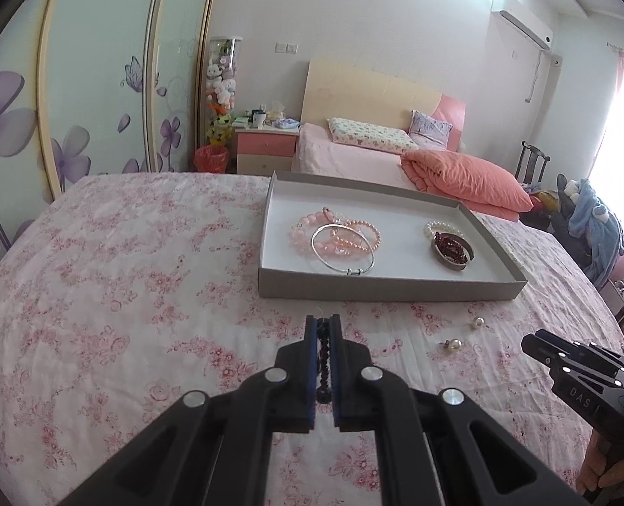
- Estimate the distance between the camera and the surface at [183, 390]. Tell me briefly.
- That's 5.8 inches.
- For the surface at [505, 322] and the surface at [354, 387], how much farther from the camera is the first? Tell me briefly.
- 6.7 inches, approximately.
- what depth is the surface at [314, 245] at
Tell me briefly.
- Roughly 11.0 inches from the viewpoint.
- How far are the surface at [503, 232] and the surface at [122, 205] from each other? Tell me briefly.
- About 26.4 inches.
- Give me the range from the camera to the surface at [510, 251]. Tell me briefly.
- Roughly 14.5 inches.
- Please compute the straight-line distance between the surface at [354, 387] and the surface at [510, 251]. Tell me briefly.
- About 17.9 inches, straight-line.
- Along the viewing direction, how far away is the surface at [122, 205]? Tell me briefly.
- The surface at [122, 205] sits about 12.1 inches away.
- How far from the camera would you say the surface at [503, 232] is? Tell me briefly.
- 16.7 inches or so.
